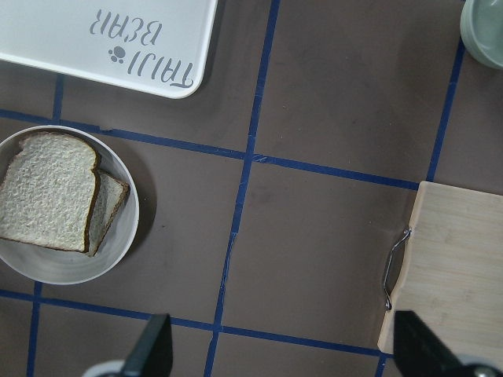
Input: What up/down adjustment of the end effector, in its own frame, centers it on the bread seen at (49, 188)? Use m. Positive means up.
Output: 0.028
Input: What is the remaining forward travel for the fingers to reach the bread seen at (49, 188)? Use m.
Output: 0.275
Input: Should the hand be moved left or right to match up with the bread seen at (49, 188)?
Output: left
